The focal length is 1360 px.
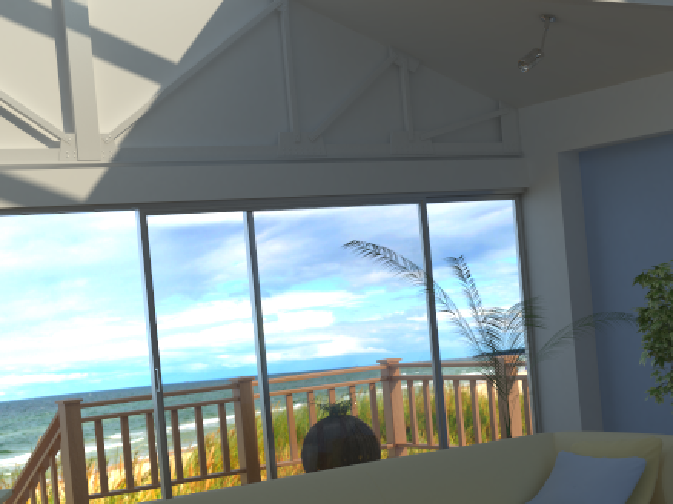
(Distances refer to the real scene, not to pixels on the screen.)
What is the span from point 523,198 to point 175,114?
2.68 m

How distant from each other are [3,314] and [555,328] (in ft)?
22.3

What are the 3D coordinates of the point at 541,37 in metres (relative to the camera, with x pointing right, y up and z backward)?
(1.24, 1.29, -8.22)

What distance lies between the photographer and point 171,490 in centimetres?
775

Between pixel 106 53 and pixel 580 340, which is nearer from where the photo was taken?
pixel 106 53

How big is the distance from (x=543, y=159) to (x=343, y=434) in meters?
2.36

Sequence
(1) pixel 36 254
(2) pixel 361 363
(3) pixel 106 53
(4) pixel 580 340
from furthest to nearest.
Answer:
(1) pixel 36 254 → (4) pixel 580 340 → (2) pixel 361 363 → (3) pixel 106 53

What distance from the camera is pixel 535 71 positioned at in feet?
28.6

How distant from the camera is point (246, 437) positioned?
26.5 feet

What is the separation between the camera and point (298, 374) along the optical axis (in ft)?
27.2

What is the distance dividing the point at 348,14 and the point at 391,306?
1854mm

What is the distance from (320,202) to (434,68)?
52.0 inches

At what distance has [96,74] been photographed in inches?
305

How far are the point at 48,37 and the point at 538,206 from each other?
11.6ft

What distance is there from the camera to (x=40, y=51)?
7.58 metres

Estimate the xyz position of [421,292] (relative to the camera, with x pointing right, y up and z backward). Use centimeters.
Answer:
(56, -27, -887)

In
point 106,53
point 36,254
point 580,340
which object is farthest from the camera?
point 36,254

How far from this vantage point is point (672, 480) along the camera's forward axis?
18.5ft

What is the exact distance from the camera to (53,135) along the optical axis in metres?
7.55

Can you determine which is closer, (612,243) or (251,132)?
(251,132)

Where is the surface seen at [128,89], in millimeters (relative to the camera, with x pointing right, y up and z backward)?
(-1184, 920, -7854)

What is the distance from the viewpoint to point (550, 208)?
362 inches

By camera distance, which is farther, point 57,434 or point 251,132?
point 57,434
